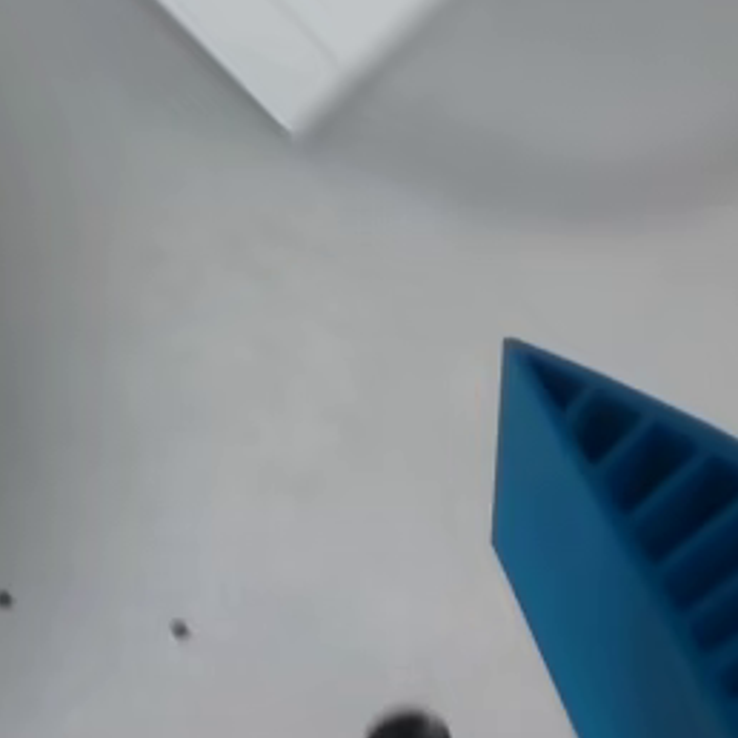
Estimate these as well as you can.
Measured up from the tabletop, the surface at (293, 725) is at 0.0 cm.
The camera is 29.3 cm above the tabletop.
